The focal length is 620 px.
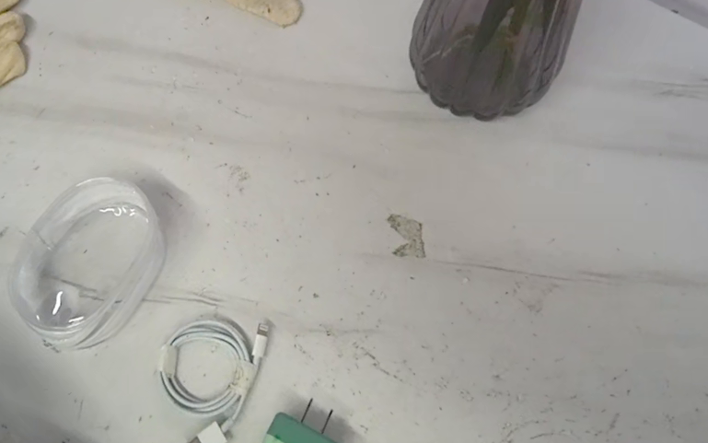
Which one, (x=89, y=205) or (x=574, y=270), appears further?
(x=574, y=270)

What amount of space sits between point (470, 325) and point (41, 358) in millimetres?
270

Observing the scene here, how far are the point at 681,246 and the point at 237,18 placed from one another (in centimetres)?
34.8

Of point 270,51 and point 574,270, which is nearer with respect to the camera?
point 574,270

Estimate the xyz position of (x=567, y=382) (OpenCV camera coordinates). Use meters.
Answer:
(0.121, 0.089, 0.397)

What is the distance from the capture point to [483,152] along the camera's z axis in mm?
462

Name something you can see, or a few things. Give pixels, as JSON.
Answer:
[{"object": "coiled white cable", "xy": [206, 367]}]

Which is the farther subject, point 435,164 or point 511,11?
point 435,164

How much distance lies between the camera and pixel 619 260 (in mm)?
436

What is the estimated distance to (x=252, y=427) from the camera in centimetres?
36.2

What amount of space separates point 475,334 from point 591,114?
18.3cm

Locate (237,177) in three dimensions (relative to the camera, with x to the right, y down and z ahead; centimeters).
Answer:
(-8.6, -2.9, 43.3)

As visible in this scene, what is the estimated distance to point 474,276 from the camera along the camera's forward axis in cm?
42.0

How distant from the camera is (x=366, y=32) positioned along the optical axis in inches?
19.69

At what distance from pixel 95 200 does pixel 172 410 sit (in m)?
0.140

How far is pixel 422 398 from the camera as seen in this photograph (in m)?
0.382

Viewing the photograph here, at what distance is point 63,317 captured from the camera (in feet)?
1.225

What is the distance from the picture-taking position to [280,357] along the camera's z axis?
38.2cm
